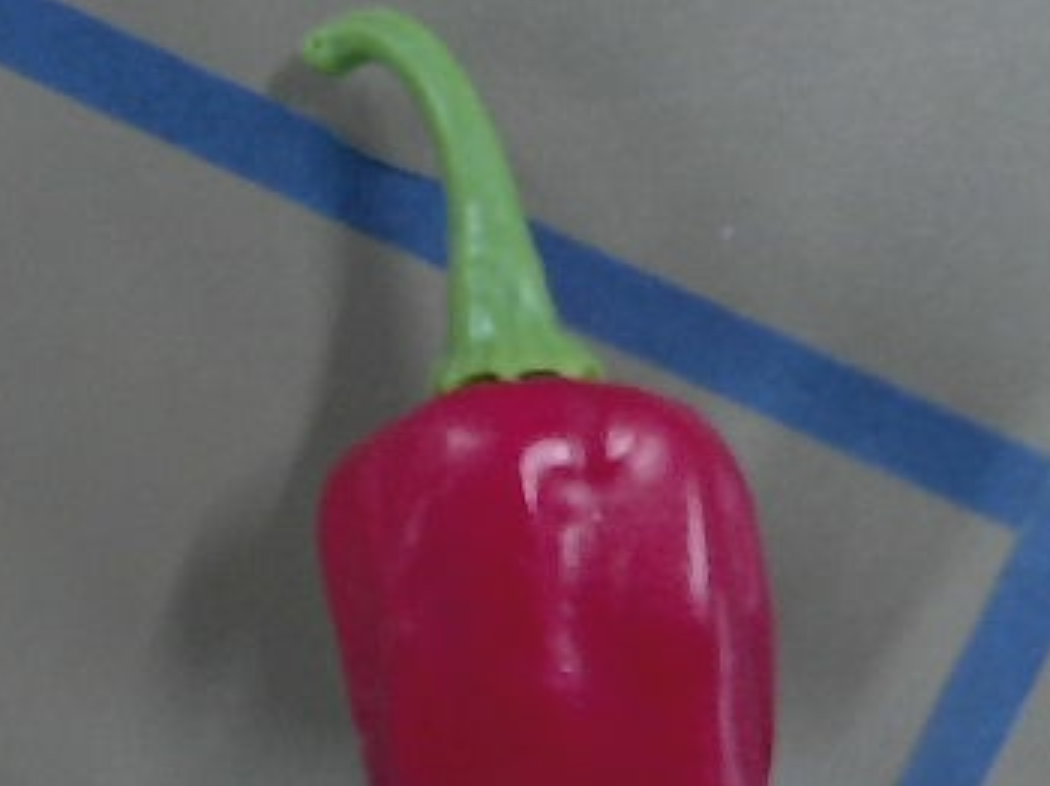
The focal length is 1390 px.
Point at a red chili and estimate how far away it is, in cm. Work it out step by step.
Pixel: (538, 547)
Opposite edges: (321, 541), (753, 528)
Apparent span = √((753 - 321)² + (541 - 528)²) = 432 px
True span ≈ 4.5 cm
Distance = focal length × true span / apparent span = 1390 × 4.5 / 432 = 14.5 cm
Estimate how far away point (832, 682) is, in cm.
20.9
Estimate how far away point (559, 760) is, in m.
0.130
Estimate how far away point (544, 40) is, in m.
0.203
